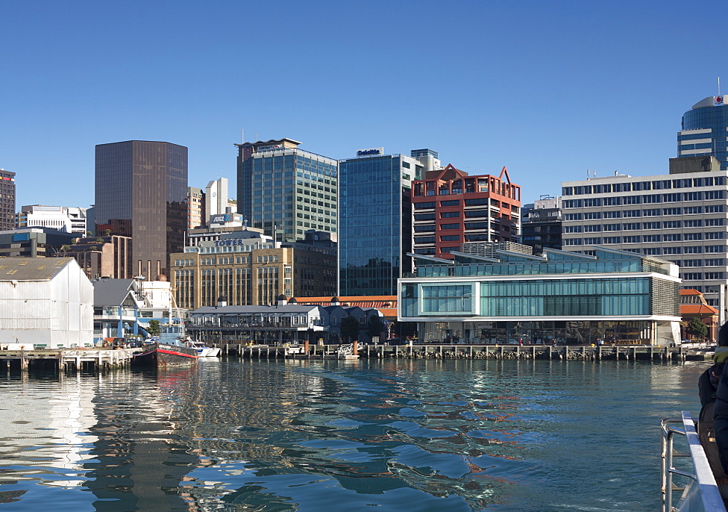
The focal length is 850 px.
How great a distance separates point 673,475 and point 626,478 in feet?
4.95

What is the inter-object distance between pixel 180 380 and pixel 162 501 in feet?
176

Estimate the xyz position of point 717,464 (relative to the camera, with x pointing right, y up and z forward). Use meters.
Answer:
(4.90, -2.88, 11.71)

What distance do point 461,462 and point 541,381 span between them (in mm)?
45942

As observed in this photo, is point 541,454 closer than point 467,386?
Yes

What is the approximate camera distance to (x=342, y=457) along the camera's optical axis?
3227 cm

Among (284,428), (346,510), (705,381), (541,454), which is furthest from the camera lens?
(284,428)

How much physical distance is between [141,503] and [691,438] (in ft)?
58.9

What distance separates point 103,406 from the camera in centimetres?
5157

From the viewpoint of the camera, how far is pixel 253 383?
73884 millimetres

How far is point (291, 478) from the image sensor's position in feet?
92.1

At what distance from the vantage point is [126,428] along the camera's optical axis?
133 feet

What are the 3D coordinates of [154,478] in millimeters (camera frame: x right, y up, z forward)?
(-6956, -7379, 28117)

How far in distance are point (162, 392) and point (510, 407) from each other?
26.2 meters

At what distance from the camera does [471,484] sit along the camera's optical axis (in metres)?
27.8

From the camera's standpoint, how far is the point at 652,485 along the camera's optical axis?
2717 cm

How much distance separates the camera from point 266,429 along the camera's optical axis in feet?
133

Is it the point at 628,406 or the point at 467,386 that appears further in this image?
the point at 467,386

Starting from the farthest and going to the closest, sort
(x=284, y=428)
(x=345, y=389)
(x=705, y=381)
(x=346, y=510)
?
(x=345, y=389) > (x=284, y=428) > (x=346, y=510) > (x=705, y=381)

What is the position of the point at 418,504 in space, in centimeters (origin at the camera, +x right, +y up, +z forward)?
(161, -727, 2484)

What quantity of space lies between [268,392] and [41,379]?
83.9ft

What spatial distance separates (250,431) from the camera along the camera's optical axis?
3950 centimetres

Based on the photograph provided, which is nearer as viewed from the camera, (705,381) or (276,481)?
(705,381)
